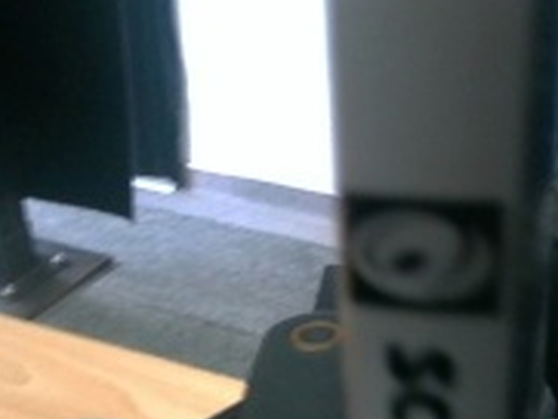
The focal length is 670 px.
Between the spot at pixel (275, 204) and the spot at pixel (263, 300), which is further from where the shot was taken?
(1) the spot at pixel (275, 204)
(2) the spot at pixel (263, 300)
(1) the spot at pixel (275, 204)
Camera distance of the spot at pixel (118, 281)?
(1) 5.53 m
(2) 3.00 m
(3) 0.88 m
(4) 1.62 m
(4) 1.62 m
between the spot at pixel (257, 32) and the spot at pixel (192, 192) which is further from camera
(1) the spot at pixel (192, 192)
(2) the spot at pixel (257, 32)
(1) the spot at pixel (192, 192)
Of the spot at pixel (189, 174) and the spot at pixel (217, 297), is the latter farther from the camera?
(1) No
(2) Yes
(1) No
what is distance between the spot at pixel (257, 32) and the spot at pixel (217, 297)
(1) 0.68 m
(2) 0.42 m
(1) 0.68 m
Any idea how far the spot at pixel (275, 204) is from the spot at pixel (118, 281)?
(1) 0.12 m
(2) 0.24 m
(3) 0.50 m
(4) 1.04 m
(3) 0.50 m
